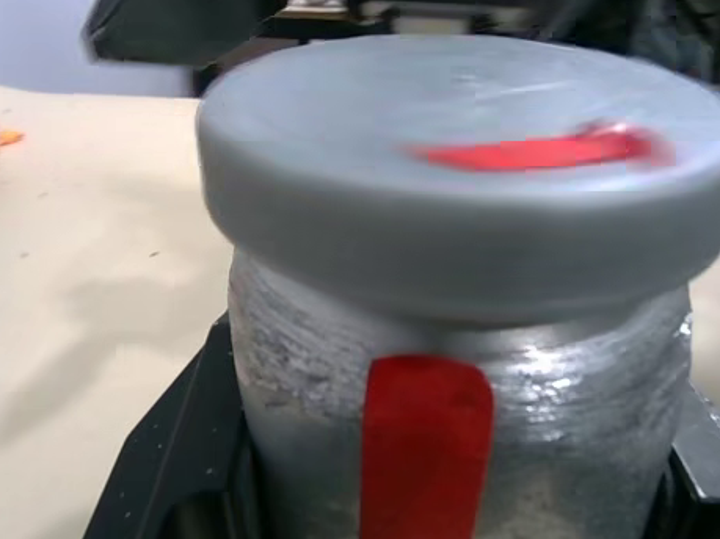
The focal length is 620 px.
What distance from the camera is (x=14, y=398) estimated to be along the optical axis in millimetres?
254

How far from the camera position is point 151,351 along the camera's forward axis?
282 mm

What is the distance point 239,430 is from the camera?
6.4cm

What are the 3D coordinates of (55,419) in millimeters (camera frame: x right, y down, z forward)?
(-119, 59, 244)

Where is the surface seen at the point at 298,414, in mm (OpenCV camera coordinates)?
(-6, 14, 58)

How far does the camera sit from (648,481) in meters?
0.059

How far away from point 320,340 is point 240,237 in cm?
1.2

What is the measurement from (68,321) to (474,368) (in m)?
0.290

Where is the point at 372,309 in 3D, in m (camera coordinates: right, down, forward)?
(0.001, 0.003, 0.054)

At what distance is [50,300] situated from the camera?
31.6cm

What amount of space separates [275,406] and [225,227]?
0.018 meters

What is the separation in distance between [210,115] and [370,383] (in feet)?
0.099

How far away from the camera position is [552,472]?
0.055 meters

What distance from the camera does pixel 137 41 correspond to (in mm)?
107

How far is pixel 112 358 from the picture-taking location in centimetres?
27.8

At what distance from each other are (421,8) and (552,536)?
12.3cm

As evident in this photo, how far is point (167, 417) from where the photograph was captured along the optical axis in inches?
2.66
